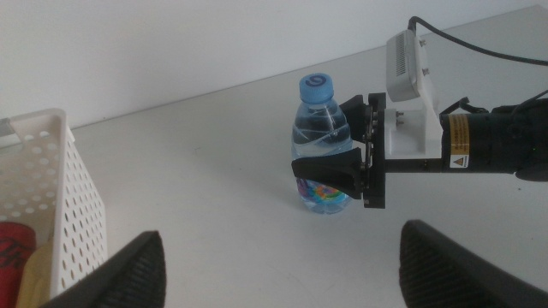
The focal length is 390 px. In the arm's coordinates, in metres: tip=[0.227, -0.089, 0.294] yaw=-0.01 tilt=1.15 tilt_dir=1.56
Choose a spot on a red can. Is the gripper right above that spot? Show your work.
Red can: at (18, 235)
Going straight down, the gripper lands: below the picture
Offset right in the picture ≈ -0.272 m
Offset up in the picture ≈ 0.167 m
Picture right, in the arm's axes = (cos(yaw), sin(yaw)) = (cos(-0.01), sin(-0.01)) = (1.000, -0.010)
Picture up, in the arm's axes = (-sin(yaw), cos(yaw)) = (0.010, 1.000)
Move = offset right × picture right + offset up × picture up = -0.272 × (1.000, -0.010) + 0.167 × (0.010, 1.000) = (-0.270, 0.170) m
Goal = tip + move = (0.227, -0.089) + (-0.270, 0.170) = (-0.043, 0.081) m
Distance to move = √((-0.270)² + 0.170²) = 0.319 m
Lined up (within 0.02 m)? 0.319 ≥ 0.02, so no
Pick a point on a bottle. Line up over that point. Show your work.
Bottle: at (320, 139)
Going straight down, the gripper lands: below the picture
Offset right in the picture ≈ 0.041 m
Offset up in the picture ≈ 0.212 m
Picture right, in the arm's axes = (cos(yaw), sin(yaw)) = (cos(-0.01), sin(-0.01)) = (1.000, -0.010)
Picture up, in the arm's axes = (-sin(yaw), cos(yaw)) = (0.010, 1.000)
Move = offset right × picture right + offset up × picture up = 0.041 × (1.000, -0.010) + 0.212 × (0.010, 1.000) = (0.043, 0.212) m
Goal = tip + move = (0.227, -0.089) + (0.043, 0.212) = (0.270, 0.123) m
Distance to move = √(0.043² + 0.212²) = 0.216 m
Lined up to begin with (within 0.02 m)? 0.216 ≥ 0.02, so no
